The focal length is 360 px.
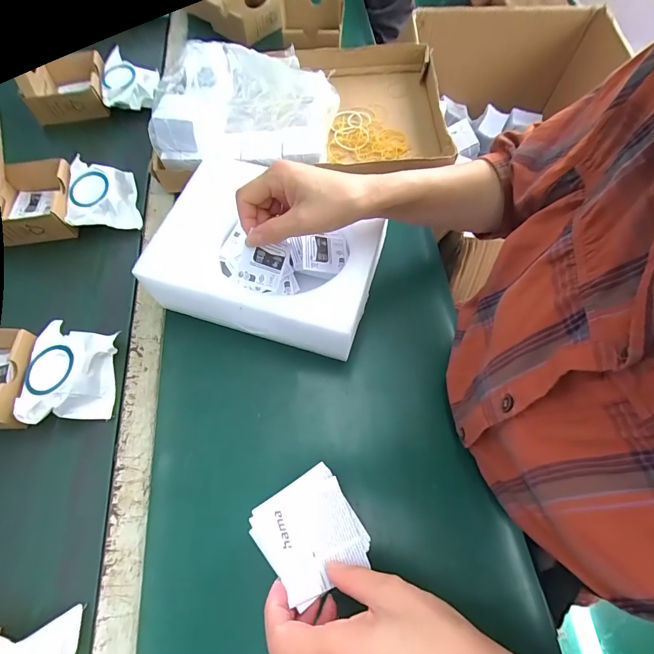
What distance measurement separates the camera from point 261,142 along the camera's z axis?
475mm

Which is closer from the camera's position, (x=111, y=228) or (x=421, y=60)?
(x=111, y=228)

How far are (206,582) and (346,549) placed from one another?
145 mm

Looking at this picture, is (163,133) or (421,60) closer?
(163,133)

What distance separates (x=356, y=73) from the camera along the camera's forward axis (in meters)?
0.588

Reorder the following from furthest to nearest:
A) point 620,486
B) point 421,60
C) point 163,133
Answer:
point 421,60 > point 163,133 > point 620,486

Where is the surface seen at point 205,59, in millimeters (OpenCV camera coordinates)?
(-177, -389, 526)

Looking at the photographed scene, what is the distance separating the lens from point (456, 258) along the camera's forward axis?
54.9 cm

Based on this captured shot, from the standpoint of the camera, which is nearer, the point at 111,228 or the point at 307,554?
the point at 307,554

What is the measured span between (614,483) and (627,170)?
17.7 centimetres

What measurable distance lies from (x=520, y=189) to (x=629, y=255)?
0.160 m

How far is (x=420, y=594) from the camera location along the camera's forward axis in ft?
0.771

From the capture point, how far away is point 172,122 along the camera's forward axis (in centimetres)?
44.8

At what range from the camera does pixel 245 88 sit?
1.734 feet

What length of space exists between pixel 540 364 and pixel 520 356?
0.014 m

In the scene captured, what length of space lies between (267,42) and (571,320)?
0.642 metres

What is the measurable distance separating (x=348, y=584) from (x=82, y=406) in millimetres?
316

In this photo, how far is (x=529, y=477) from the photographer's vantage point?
24.0cm

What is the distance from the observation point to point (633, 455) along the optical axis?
0.620ft

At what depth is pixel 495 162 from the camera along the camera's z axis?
1.244 feet

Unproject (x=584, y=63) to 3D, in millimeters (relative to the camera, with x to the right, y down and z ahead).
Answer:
(590, -604, 831)

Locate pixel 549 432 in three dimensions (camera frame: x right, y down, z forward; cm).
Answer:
(14.1, 6.7, 23.0)

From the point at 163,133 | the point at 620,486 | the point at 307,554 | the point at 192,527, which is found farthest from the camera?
the point at 163,133
